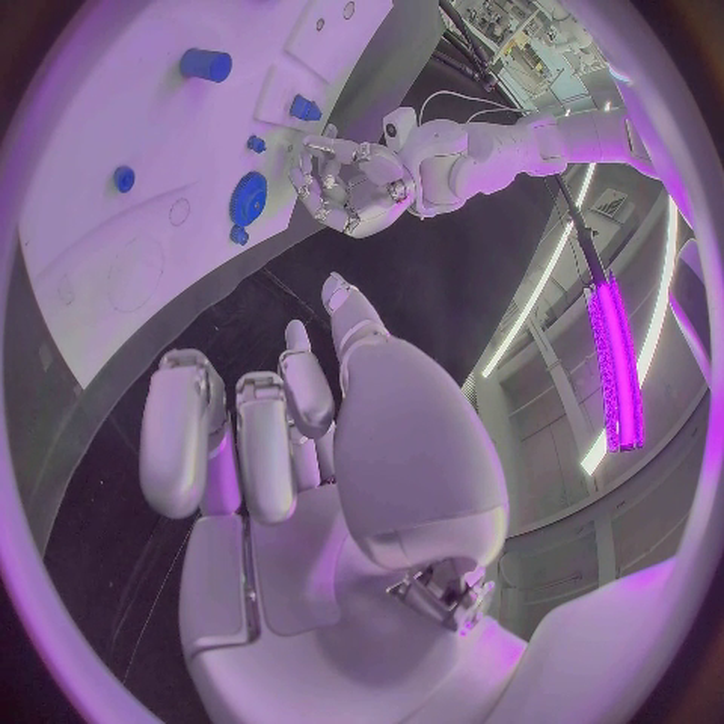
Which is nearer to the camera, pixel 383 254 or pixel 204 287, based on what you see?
pixel 204 287

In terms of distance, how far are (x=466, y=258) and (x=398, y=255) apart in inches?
13.63

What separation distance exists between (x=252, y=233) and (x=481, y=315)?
1.09 meters

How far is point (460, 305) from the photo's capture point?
3.116 ft

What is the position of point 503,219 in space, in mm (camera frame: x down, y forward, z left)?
(-567, 764, -740)

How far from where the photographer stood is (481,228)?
0.80 m

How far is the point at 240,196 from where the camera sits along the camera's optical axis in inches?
7.60

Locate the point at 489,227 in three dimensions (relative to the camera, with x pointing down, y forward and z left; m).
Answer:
(-0.527, 0.789, -0.660)

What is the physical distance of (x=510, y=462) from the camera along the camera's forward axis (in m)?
1.78

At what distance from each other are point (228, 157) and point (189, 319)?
18.7 cm

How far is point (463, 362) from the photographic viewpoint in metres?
1.07

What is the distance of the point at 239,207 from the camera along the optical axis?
7.88 inches

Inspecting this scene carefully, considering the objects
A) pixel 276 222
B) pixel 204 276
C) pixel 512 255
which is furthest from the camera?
pixel 512 255

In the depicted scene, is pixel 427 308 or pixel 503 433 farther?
pixel 503 433

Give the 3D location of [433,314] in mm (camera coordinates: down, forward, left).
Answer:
(-189, 979, -399)

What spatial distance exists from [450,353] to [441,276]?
13.70 inches

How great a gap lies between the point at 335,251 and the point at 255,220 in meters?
0.63

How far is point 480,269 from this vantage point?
0.87 m

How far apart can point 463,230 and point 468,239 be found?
43 millimetres

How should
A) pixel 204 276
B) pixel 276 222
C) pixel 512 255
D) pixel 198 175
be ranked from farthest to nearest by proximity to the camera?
pixel 512 255
pixel 276 222
pixel 204 276
pixel 198 175

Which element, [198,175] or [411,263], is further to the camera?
[411,263]

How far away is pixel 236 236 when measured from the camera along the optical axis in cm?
23.0

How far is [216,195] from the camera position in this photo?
16.7 centimetres
